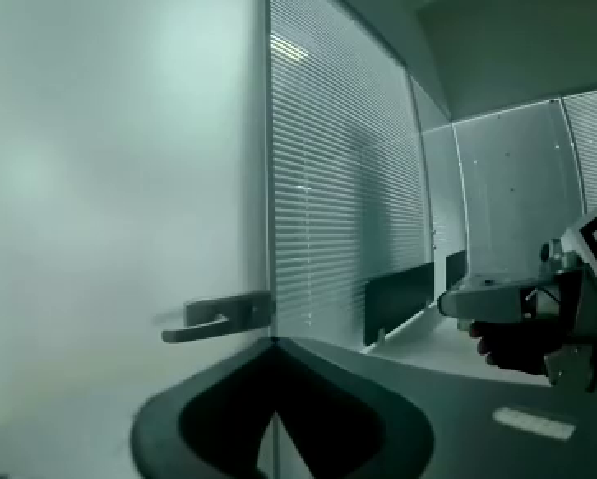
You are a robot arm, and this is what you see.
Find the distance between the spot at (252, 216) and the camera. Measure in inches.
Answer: Around 22.8 in.
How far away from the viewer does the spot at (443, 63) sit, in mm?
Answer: It's about 2098 mm away.
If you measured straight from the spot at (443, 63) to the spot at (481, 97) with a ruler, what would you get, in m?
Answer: That's roughly 0.574 m.
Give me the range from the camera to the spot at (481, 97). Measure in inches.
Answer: Approximately 75.9 in.
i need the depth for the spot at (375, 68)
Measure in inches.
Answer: Estimated at 43.9 in.
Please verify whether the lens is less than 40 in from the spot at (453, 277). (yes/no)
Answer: no
